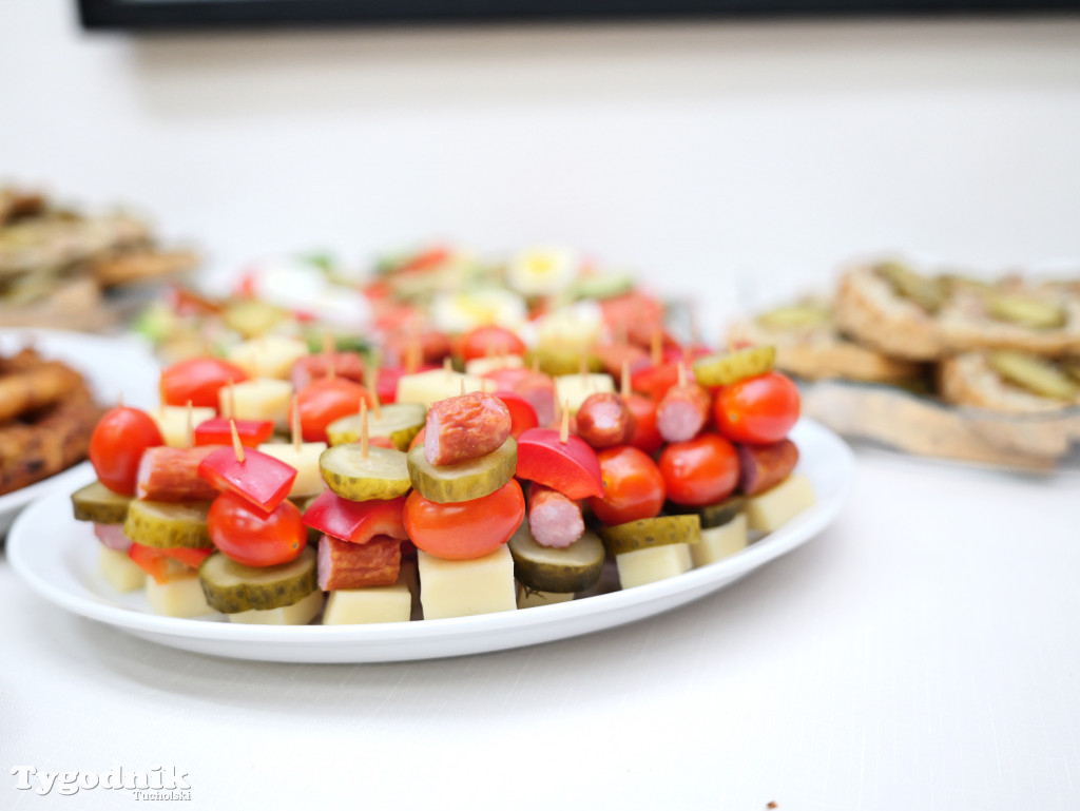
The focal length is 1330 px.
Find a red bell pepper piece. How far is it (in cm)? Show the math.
Position in the image: (355, 517)
Edges: (304, 514), (403, 522)
Span in pixels = √((403 − 304)² + (522 − 514)²) = 99 px
Real span ≈ 2.7 cm
Distance = focal length × real span ÷ span in pixels = 1330 × 2.7 ÷ 99 = 36.3 cm
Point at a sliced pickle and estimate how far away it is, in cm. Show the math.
Position in the image: (257, 583)
Edges: (203, 586), (316, 579)
Span in pixels = √((316 − 203)² + (586 − 579)²) = 113 px
Real span ≈ 3.1 cm
Distance = focal length × real span ÷ span in pixels = 1330 × 3.1 ÷ 113 = 36.5 cm
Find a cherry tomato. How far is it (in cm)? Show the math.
Position in the image: (464, 523)
Edges: (407, 532), (524, 513)
Span in pixels = √((524 − 407)² + (532 − 513)²) = 119 px
Real span ≈ 3.2 cm
Distance = focal length × real span ÷ span in pixels = 1330 × 3.2 ÷ 119 = 35.8 cm
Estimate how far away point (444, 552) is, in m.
0.36
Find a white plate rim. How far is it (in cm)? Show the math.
Position in the image: (436, 626)
Edges: (40, 594), (837, 509)
Span in pixels = √((837 − 40)² + (594 − 509)²) = 802 px
Real span ≈ 21.6 cm
Distance = focal length × real span ÷ span in pixels = 1330 × 21.6 ÷ 802 = 35.8 cm
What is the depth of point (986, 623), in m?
0.40
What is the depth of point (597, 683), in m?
0.37
